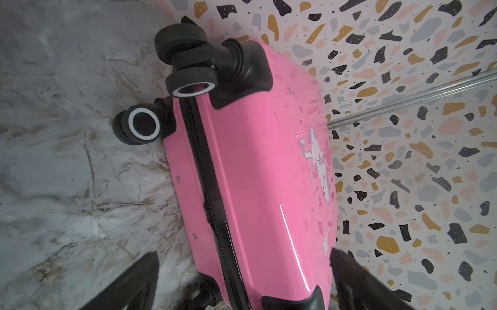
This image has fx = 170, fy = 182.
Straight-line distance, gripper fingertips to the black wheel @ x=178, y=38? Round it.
I'd put it at 0.18 m.

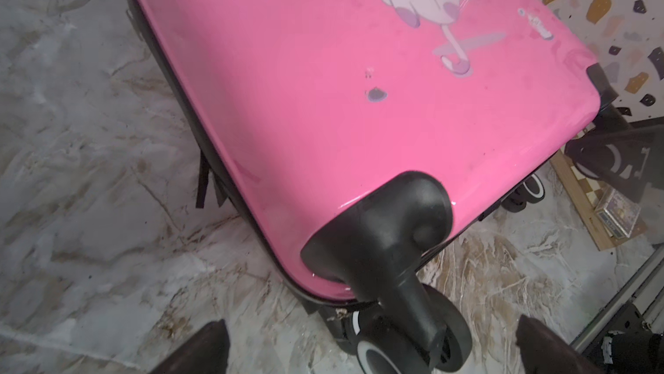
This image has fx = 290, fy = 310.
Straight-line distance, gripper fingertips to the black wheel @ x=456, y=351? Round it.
I'd put it at 0.09 m.

